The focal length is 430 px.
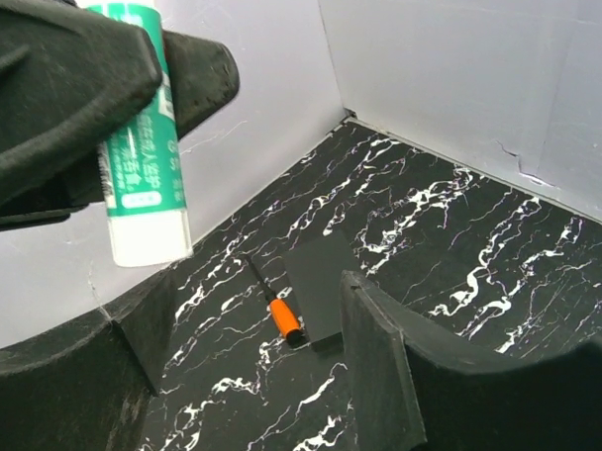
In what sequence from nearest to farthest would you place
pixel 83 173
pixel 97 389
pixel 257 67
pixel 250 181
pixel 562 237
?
pixel 97 389 → pixel 83 173 → pixel 562 237 → pixel 257 67 → pixel 250 181

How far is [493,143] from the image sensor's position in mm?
665

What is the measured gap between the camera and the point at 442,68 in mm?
653

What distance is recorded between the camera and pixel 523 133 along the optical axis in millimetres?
616

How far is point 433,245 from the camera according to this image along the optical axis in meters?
0.619

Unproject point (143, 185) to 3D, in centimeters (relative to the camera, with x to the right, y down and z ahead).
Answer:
(-3.6, -0.9, 9.6)

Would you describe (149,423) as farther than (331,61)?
No

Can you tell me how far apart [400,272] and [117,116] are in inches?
21.78

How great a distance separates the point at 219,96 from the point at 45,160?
43 mm

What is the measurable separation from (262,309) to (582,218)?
17.81 inches

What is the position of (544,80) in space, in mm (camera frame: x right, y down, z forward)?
(302, -180, 548)

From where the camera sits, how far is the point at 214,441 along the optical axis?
1.680 feet

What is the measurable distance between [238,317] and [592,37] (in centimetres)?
54.9

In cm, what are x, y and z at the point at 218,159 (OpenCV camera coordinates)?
(-14.7, -11.6, 75.4)

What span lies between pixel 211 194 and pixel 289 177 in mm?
147

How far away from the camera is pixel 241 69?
2.310ft

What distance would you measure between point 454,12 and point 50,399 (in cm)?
64.9

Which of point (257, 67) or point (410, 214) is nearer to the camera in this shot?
point (410, 214)

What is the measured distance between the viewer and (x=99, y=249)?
0.681 m

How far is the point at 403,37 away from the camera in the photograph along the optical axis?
0.667 metres

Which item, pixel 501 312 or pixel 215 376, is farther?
pixel 215 376

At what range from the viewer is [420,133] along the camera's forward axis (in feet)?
2.495

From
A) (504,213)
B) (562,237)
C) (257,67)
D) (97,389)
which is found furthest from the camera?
(257,67)
